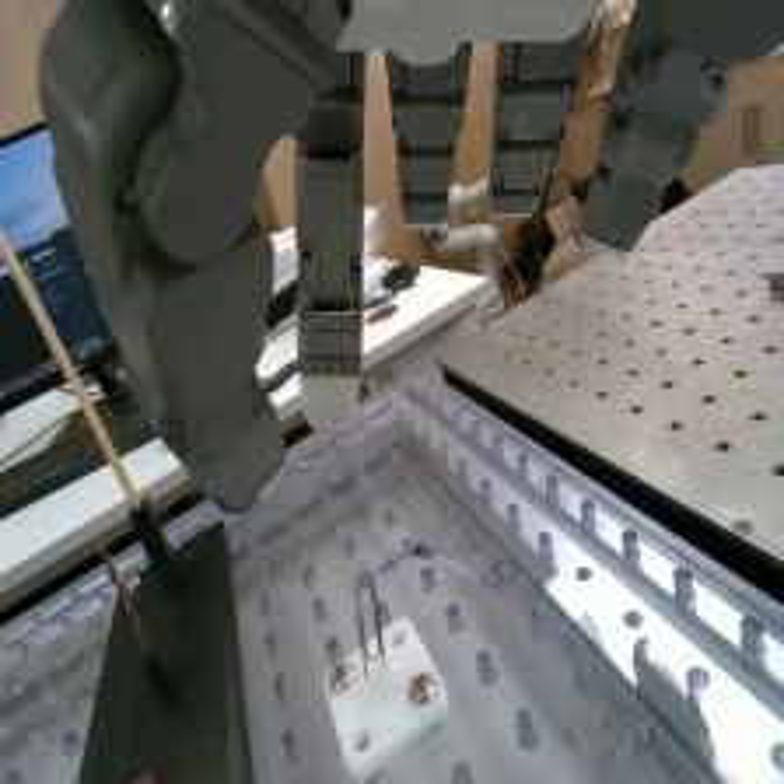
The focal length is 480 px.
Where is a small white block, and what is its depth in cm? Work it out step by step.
Location: (386, 705)
Opposite edges: (326, 697), (426, 647)
Size in the image = sqrt((426 - 326)**2 + (697 - 647)**2) = 112 px
True size ~ 4.1 cm
Distance = focal length * true size / size in the image = 480 * 4.1 / 112 = 17.6 cm
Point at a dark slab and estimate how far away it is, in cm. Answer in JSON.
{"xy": [173, 666], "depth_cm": 22.4}
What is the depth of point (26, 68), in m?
2.092
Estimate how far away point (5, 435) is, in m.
1.049
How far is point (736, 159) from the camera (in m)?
2.361
